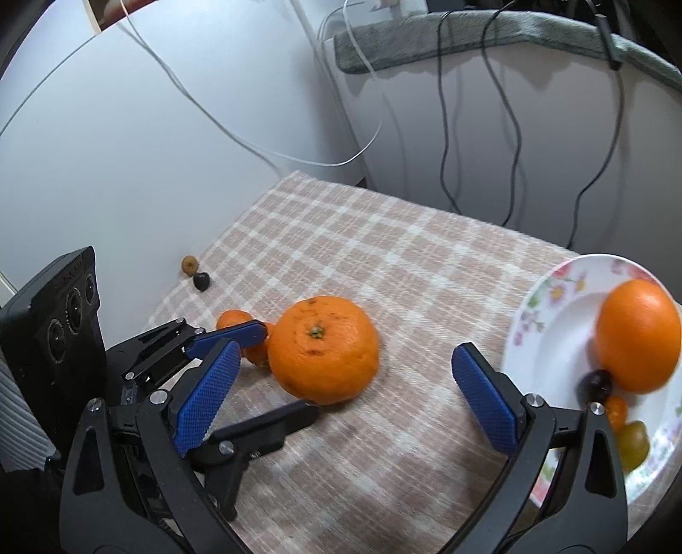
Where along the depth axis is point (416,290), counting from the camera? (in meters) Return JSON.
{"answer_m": 0.204}

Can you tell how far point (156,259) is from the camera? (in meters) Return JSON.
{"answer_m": 0.311}

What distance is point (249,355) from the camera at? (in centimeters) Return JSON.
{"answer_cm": 19.1}

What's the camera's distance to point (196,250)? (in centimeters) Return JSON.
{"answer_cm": 35.6}

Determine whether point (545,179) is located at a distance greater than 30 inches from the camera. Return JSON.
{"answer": false}

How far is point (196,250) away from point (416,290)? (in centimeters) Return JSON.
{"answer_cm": 32.4}

